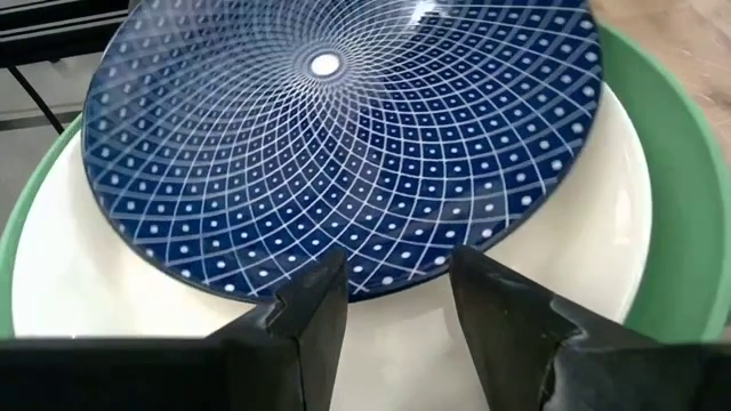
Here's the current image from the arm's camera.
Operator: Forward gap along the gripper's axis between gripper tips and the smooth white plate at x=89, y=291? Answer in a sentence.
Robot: Only counting the approach direction, the smooth white plate at x=89, y=291 is forward of the fingertip plane by 0.8 inches.
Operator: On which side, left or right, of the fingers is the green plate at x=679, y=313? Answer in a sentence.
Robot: Relative to the end effector, the green plate at x=679, y=313 falls on the right.
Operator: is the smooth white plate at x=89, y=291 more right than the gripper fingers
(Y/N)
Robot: N
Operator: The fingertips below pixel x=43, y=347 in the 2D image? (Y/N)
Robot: N.
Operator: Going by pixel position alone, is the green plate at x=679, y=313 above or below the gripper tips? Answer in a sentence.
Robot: In the camera image, the green plate at x=679, y=313 is below the gripper tips.
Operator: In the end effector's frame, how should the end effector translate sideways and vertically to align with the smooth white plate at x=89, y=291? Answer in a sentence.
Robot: The alignment correction needed for the smooth white plate at x=89, y=291 in gripper coordinates is 4.4 inches left and 0.9 inches down.
